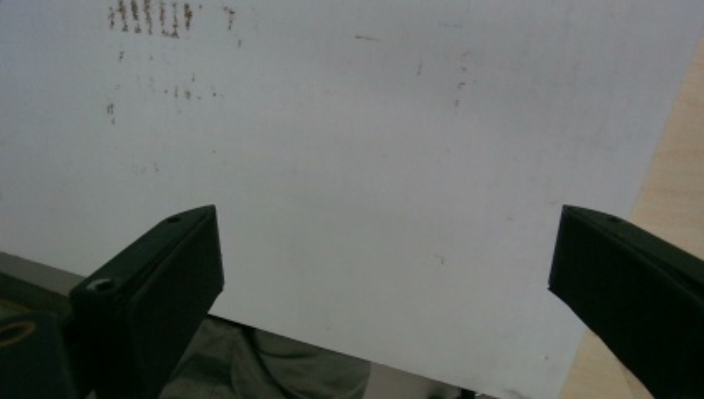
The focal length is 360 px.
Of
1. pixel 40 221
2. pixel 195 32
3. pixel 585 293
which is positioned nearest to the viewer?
pixel 585 293

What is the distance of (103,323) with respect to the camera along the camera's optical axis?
58 millimetres

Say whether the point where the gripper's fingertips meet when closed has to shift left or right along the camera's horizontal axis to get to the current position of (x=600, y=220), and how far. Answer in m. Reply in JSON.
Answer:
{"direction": "right", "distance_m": 0.050}

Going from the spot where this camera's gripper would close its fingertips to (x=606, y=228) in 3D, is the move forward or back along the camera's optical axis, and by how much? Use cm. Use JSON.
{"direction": "back", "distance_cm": 3.2}

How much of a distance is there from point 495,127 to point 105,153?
1.003ft

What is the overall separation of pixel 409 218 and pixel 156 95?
0.21m

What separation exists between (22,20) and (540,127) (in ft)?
1.31

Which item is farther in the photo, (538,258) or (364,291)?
(364,291)

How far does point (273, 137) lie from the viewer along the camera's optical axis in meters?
0.26

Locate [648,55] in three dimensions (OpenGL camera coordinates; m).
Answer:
(0.164, 0.080, -0.197)

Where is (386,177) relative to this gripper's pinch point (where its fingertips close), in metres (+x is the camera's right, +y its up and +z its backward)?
(0.015, 0.024, -0.135)

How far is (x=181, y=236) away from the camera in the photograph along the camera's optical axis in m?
0.08

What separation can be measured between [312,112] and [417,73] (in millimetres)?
74

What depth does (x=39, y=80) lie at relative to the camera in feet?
0.98

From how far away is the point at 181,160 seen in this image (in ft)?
0.93

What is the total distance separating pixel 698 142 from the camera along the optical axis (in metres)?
0.21

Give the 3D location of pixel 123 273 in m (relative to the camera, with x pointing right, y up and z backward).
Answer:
(-0.040, -0.013, -0.064)

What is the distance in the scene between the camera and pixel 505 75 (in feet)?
0.71

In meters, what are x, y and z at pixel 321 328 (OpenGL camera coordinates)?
(-0.024, -0.103, -0.290)

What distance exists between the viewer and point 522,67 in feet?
0.70

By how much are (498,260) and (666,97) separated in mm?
131

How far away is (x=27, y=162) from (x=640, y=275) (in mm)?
434

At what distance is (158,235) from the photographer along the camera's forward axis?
0.08 metres

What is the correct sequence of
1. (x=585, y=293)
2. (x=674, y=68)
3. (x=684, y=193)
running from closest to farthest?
1. (x=585, y=293)
2. (x=674, y=68)
3. (x=684, y=193)

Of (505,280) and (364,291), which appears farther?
(364,291)

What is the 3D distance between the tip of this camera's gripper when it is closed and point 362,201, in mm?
144
